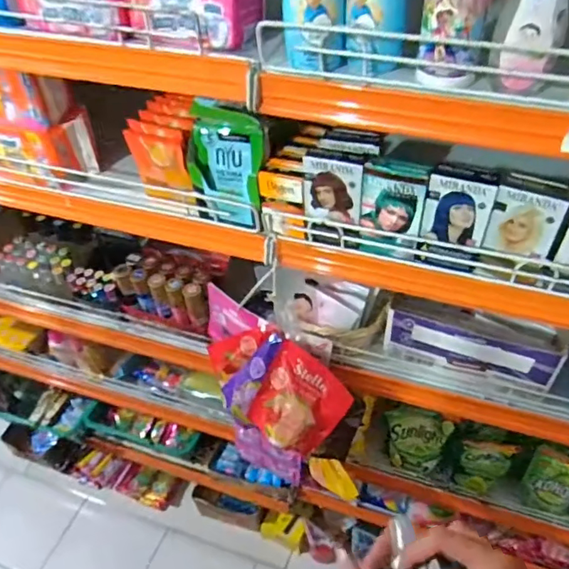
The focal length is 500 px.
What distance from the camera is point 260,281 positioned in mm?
657

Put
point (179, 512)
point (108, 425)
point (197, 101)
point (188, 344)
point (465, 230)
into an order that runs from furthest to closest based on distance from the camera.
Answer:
point (179, 512) > point (108, 425) > point (188, 344) > point (197, 101) > point (465, 230)

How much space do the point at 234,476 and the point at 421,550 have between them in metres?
0.869

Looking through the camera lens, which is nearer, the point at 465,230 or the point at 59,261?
the point at 465,230

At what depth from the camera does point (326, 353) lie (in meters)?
0.693

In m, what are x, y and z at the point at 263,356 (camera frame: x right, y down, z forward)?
(-0.027, 0.103, 0.689)

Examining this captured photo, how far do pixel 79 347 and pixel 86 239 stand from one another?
25.6 centimetres

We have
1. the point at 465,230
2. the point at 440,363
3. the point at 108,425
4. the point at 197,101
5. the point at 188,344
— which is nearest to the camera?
the point at 465,230

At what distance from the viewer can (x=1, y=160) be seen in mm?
715

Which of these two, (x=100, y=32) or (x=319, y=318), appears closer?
(x=100, y=32)

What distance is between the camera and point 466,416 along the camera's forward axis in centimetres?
70.6

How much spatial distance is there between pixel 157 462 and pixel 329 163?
1043 mm

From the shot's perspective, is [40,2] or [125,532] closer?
[40,2]

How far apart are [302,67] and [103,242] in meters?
0.623

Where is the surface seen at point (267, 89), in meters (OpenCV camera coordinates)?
(-0.014, -0.181, 0.498)

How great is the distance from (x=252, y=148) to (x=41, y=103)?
0.264 metres

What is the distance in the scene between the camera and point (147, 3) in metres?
0.511

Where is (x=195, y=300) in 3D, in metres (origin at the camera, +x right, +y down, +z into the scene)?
(-0.142, 0.031, 0.828)

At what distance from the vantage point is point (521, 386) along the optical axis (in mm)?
625

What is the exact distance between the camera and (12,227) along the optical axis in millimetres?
968

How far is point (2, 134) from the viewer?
26.50 inches

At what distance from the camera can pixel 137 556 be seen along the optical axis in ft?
4.656

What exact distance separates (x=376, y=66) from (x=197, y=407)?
0.766 metres
